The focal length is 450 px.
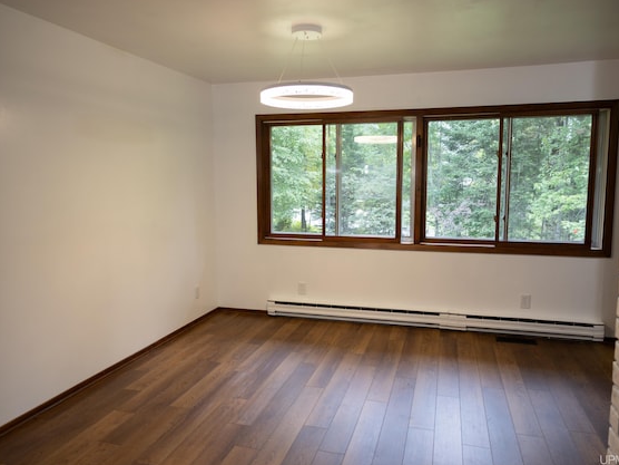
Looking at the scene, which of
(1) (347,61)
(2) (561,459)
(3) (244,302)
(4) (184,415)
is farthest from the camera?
(3) (244,302)

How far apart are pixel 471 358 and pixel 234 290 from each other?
260cm

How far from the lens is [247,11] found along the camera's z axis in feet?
8.76

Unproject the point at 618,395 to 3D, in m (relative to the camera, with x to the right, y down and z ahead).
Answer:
(1.19, 0.63, 1.74)

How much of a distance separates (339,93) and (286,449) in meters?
2.10

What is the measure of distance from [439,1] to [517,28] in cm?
79

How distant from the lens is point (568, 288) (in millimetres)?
4139

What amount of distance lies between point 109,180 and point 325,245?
7.25ft

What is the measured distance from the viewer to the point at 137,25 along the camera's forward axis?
9.58ft

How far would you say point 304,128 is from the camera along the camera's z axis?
4788 millimetres

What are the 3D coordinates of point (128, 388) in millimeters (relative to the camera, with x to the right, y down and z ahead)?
(-1285, 1107, 3200)

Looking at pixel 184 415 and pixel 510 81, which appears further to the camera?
pixel 510 81

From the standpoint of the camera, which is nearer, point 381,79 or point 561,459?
point 561,459

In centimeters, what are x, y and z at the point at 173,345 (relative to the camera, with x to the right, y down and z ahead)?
(-123, 101, 406)

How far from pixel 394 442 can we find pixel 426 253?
7.40 feet

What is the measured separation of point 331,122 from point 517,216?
80.2 inches

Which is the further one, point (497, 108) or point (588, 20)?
point (497, 108)

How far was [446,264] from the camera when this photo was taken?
4409mm

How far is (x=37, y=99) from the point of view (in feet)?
9.17

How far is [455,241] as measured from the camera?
4445 mm

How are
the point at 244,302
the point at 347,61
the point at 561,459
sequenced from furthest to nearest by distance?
1. the point at 244,302
2. the point at 347,61
3. the point at 561,459

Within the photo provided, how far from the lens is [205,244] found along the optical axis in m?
4.84

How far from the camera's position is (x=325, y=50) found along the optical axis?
3.49 m
